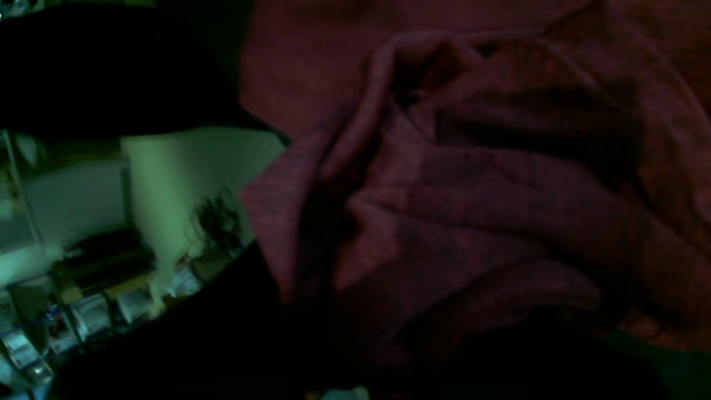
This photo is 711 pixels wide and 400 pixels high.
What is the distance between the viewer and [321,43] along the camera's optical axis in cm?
16.8

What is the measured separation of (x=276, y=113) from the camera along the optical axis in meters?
0.198

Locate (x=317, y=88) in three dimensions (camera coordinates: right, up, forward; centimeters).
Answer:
(-2.3, 6.5, 17.6)

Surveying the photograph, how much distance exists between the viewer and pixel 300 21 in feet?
0.563

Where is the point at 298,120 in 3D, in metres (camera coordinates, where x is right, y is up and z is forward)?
(-0.036, 0.050, 0.188)

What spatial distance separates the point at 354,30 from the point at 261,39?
0.217 feet

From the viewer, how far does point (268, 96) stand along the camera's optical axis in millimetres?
198

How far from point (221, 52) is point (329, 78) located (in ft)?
0.584

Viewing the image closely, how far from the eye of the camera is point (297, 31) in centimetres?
17.4

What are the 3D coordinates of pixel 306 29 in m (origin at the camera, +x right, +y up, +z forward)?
(-0.028, 0.096, 0.171)

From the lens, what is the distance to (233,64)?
0.279 metres

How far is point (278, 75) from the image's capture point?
7.46 inches

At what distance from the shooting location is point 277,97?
0.637 feet

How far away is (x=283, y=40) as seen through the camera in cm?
18.0
